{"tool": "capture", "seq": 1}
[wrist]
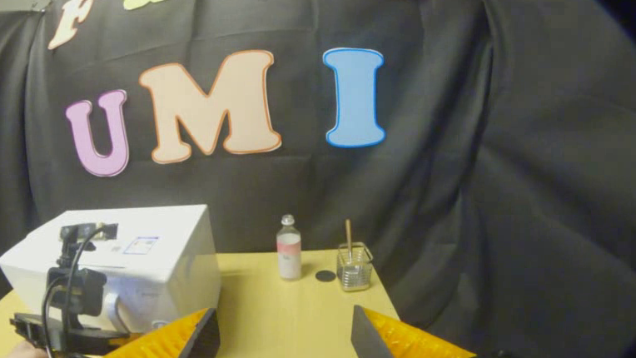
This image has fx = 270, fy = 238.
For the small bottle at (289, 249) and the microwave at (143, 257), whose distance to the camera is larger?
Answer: The small bottle
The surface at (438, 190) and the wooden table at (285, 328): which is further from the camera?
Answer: The surface at (438, 190)
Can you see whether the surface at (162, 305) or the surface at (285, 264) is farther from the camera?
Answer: The surface at (285, 264)
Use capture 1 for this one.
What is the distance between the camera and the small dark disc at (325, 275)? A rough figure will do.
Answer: 661 millimeters
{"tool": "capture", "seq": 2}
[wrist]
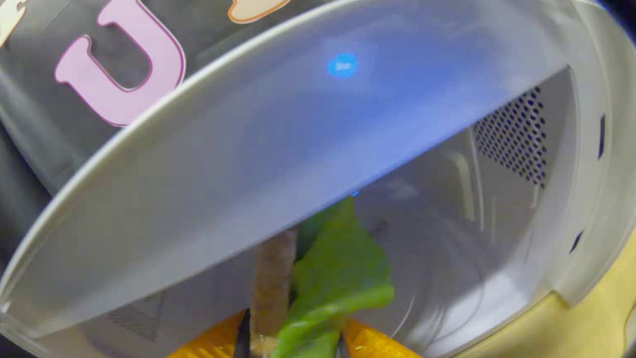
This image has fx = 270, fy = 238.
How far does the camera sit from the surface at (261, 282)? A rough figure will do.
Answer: 99 millimeters
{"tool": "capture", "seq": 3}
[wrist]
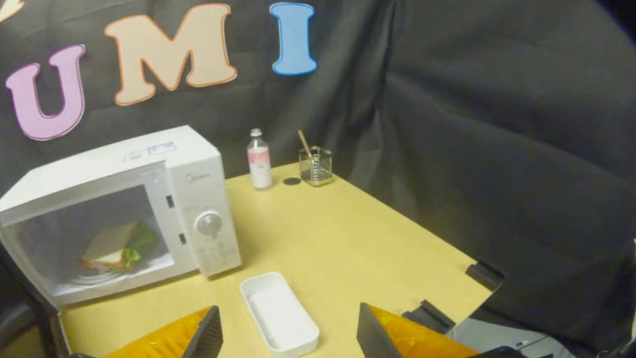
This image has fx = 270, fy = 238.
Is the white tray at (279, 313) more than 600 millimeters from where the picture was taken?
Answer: No
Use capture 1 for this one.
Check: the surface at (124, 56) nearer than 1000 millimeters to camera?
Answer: Yes
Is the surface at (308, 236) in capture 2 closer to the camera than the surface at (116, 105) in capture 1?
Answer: Yes
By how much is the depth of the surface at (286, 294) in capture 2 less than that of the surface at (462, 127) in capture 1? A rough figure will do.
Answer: 578 millimeters
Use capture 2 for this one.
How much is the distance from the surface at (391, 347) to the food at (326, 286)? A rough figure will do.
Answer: 44 millimeters
